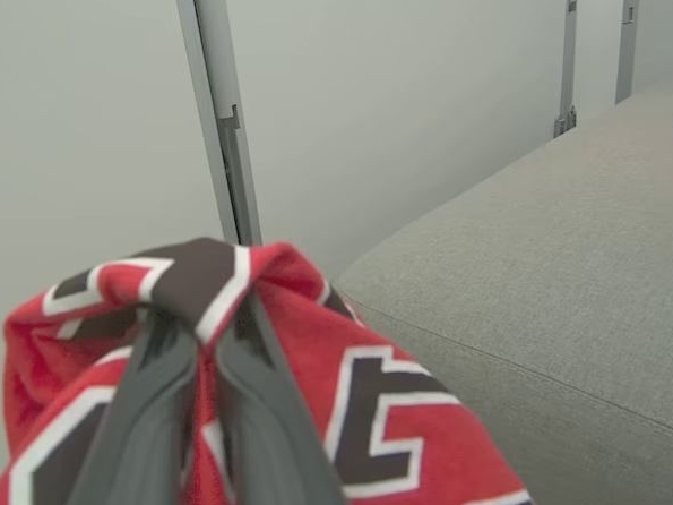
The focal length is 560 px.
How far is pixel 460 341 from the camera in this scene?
1.689 feet

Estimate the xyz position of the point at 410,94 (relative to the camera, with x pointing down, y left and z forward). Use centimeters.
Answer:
(-29.1, -13.2, 106.0)

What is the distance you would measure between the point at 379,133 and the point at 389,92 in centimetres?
7.2

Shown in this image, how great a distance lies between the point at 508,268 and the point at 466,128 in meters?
0.738

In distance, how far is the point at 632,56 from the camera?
147.3 centimetres

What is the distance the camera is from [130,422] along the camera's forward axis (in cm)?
6.3

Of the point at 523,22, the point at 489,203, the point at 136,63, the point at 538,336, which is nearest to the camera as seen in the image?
the point at 538,336

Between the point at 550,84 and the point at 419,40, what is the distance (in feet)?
1.918

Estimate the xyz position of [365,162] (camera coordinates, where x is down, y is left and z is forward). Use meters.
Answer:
(-0.161, -0.050, 1.012)

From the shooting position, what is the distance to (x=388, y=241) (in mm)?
701

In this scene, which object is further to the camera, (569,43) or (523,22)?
(569,43)

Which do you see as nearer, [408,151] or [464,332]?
[464,332]

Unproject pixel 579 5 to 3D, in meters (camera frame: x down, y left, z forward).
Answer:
(-0.610, -0.589, 1.479)

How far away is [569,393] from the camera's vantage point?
0.452 metres

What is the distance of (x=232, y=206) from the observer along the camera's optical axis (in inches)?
32.16

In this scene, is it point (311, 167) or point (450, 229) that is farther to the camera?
point (311, 167)

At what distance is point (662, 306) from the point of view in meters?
0.487

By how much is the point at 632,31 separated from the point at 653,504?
133.8cm

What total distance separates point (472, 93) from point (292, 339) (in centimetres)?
121.4

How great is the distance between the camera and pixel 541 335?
0.489 metres

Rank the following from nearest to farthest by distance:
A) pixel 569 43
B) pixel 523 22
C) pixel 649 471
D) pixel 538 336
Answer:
pixel 649 471 < pixel 538 336 < pixel 523 22 < pixel 569 43

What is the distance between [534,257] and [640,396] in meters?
0.174

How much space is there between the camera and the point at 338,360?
0.098 meters
